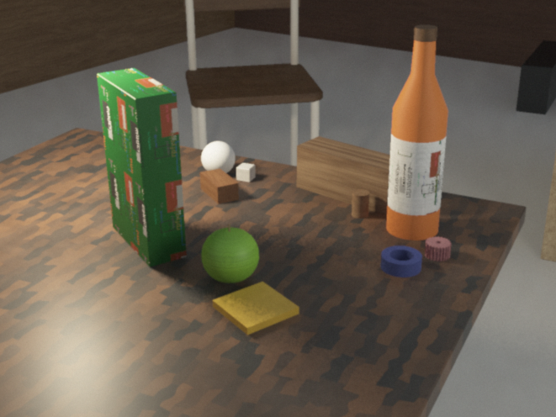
[INFO] the gear @ (x=437, y=249) to the tile @ (x=255, y=308) straight line: 280 millimeters.
[INFO] Euclidean distance the cube @ (x=246, y=172) to the cylinder @ (x=360, y=203): 234 millimeters.
[INFO] point-to-point distance pixel (x=166, y=134)–pixel (x=145, y=195): 86 millimeters.
[INFO] camera depth of the tile @ (x=255, y=308): 946 millimeters.
[INFO] farther target (the gear @ (x=437, y=249), the cube @ (x=246, y=172)): The cube.
